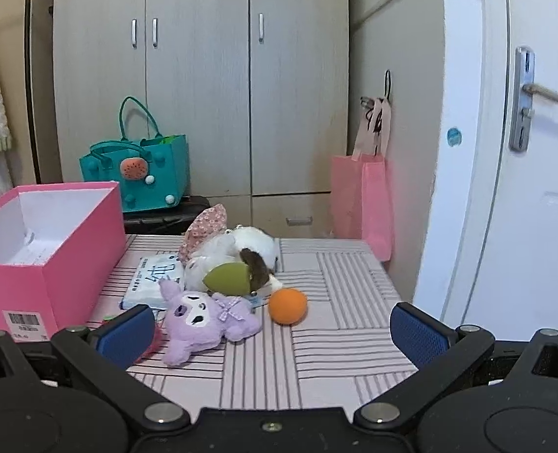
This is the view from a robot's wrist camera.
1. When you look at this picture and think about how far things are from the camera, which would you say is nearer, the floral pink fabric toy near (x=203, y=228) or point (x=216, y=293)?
point (x=216, y=293)
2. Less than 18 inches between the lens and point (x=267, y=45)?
no
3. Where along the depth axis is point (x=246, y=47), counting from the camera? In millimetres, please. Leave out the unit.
1132
